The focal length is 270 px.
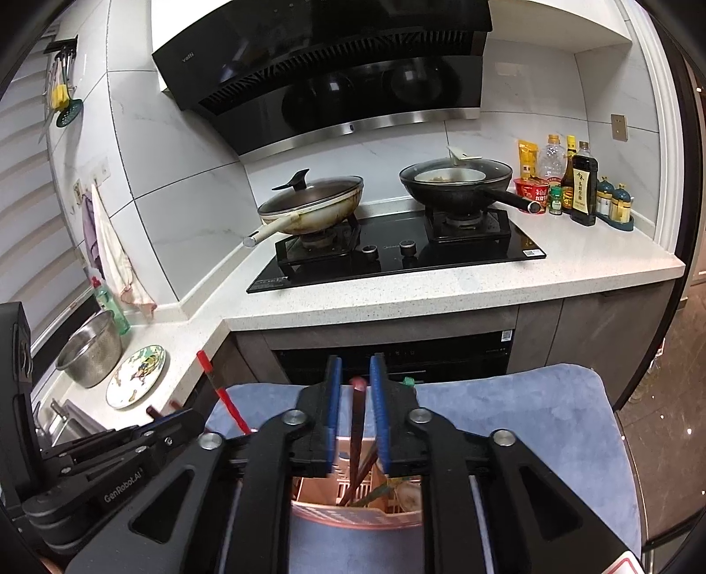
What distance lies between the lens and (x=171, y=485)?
0.045 meters

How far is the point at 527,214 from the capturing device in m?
0.748

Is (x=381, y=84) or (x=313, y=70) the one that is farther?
(x=381, y=84)

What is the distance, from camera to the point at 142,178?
48.3 cm

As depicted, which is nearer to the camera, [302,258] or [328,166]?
[302,258]

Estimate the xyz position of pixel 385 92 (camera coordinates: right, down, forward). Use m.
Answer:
(0.093, -0.624, 0.660)

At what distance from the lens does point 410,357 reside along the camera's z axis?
0.613m

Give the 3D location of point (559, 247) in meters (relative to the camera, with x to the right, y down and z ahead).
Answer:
(0.520, -0.126, 0.544)

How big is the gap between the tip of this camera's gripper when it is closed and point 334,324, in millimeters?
452

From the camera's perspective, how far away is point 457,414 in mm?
343

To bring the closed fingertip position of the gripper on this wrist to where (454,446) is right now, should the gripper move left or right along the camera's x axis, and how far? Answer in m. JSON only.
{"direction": "right", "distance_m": 0.026}

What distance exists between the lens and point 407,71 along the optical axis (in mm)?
589

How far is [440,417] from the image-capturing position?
0.247ft

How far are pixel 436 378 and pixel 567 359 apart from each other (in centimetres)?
38.2

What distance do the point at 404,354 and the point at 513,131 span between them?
88.0 centimetres

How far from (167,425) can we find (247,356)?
1.948 ft

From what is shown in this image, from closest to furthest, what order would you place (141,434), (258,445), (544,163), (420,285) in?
(258,445), (141,434), (420,285), (544,163)

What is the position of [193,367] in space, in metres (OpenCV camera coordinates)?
(-0.336, 0.147, 0.483)

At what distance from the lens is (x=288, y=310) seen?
57.4 centimetres

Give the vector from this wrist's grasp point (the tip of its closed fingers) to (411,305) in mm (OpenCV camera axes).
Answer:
(106, -20, 385)

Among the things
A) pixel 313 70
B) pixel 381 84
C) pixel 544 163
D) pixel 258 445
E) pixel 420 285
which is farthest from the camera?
pixel 544 163

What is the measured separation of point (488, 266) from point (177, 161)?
873 millimetres

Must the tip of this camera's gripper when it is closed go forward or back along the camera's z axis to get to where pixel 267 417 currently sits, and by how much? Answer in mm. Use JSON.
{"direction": "forward", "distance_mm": 281}

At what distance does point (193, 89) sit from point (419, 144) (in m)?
0.766

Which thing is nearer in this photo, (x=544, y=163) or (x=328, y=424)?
(x=328, y=424)

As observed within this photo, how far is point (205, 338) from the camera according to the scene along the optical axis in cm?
54.7

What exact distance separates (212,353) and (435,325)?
494mm
